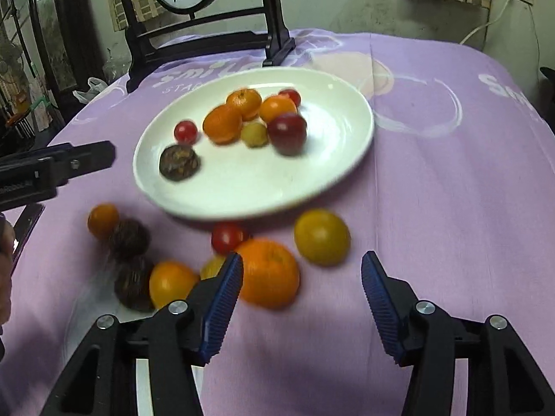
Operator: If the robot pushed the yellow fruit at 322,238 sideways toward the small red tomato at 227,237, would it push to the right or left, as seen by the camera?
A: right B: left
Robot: B
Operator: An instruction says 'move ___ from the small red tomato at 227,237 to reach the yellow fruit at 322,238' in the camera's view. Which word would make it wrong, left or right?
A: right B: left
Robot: B
